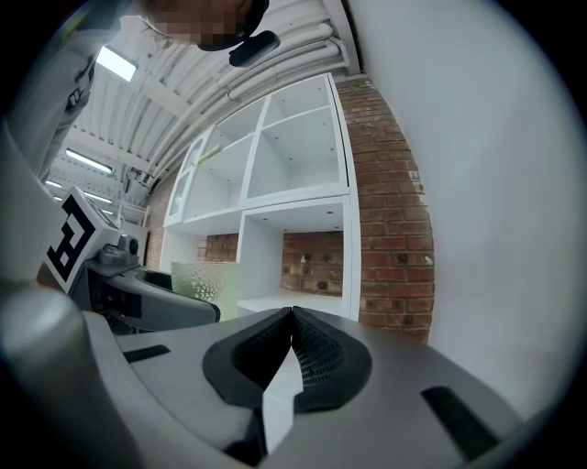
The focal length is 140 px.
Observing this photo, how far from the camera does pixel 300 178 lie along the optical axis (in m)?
0.585

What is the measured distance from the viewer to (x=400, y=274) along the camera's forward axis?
0.417 m

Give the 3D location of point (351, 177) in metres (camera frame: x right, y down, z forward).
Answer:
(0.113, -0.116, 0.253)

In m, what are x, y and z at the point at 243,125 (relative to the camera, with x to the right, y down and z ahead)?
(-0.292, -0.632, 0.645)

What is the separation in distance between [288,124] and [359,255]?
457mm

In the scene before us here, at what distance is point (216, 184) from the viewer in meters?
0.674

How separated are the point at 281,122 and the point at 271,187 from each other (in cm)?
22.5

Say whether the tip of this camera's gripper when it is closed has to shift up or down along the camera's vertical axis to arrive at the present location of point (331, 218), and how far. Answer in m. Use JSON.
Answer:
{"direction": "up", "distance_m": 0.096}

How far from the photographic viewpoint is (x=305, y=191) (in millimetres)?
288

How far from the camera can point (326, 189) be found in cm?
26.9

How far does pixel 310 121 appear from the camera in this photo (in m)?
0.374

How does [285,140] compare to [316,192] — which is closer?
[316,192]

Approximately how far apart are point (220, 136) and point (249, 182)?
24.19 inches

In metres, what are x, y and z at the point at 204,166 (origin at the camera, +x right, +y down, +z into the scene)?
(-0.456, -0.350, 0.585)

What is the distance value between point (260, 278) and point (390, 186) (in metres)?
0.601

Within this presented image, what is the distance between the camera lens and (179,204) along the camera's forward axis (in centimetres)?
57.5

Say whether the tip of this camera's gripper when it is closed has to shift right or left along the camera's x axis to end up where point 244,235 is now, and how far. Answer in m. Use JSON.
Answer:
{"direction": "left", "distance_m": 0.124}

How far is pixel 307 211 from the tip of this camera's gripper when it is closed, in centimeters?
23.2

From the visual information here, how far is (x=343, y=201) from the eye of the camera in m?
0.252

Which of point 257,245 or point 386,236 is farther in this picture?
point 386,236

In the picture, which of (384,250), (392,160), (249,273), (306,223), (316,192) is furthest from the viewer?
(392,160)

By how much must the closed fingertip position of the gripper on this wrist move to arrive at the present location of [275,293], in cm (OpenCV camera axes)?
(-6.1, 15.2, 36.1)

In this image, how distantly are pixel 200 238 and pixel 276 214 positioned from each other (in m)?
0.782

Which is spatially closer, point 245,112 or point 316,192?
point 316,192

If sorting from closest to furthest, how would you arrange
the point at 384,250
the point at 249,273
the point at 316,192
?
the point at 316,192
the point at 249,273
the point at 384,250

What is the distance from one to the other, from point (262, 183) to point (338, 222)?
0.266m

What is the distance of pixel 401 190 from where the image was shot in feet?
1.535
